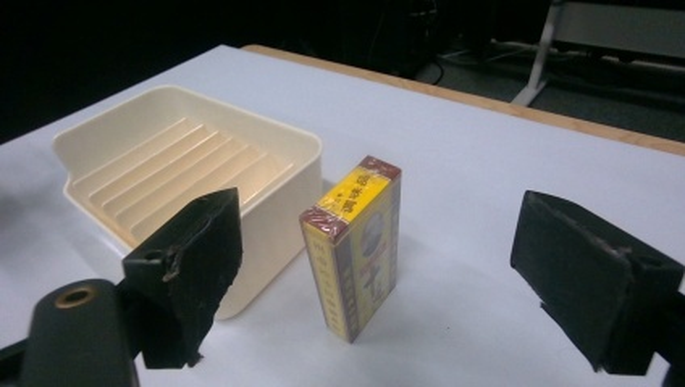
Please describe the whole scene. A small yellow and dark red box stands upright on a white tabletop, between two black gripper fingers. An empty cream plastic container with a ridged bottom sits to its left. The background is dark, with a pale metal leg visible at the upper right.
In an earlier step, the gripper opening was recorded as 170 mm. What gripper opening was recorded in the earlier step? The recorded gripper opening was 170 mm.
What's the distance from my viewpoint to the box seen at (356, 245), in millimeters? 184 mm
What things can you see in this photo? There is a cream plastic container, a small yellow and dark red box, a white tabletop and two black gripper fingers.
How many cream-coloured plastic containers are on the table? There is one cream-coloured plastic container on the table.
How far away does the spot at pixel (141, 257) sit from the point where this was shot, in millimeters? 63 mm
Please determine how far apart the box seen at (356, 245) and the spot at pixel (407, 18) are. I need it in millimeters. 1613 mm
